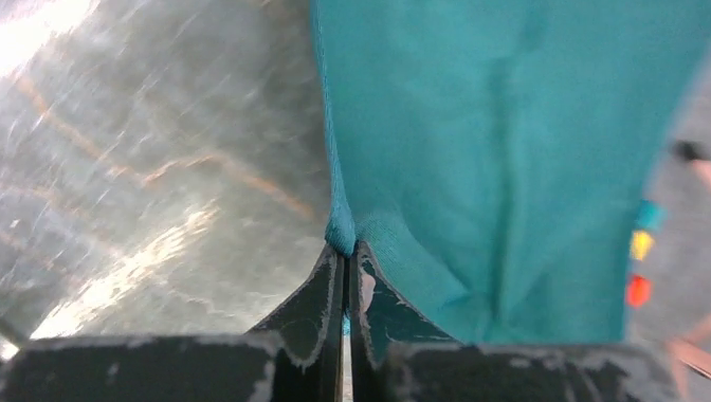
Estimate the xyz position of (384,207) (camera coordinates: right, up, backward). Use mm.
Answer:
(21, -5, -332)

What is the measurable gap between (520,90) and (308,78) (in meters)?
0.175

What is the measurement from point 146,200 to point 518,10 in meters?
0.292

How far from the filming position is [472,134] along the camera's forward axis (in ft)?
1.145

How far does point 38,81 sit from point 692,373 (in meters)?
0.881

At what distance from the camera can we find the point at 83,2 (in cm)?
21.8

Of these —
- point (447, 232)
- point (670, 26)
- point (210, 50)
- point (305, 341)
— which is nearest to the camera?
point (305, 341)

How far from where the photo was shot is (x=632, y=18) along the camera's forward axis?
1.288 ft

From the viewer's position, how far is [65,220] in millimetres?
240

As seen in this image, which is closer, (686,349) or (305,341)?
(305,341)

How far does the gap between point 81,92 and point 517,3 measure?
0.296 meters

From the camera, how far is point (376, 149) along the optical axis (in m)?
0.319

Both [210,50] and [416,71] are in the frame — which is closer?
[210,50]

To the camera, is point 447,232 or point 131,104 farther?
point 447,232

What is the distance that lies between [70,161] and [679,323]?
0.731 metres

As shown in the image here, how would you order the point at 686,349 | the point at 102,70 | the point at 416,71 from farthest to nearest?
1. the point at 686,349
2. the point at 416,71
3. the point at 102,70

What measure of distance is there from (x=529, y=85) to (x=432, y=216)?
129mm

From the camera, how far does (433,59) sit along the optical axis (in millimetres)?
319

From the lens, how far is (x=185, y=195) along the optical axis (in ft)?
0.873

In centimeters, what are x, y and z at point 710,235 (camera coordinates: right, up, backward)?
(46.4, -4.5, -59.4)

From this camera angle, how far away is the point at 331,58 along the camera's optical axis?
0.286m

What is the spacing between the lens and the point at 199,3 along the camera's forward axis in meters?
0.242

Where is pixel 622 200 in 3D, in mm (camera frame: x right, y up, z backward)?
(260, 1, -443)
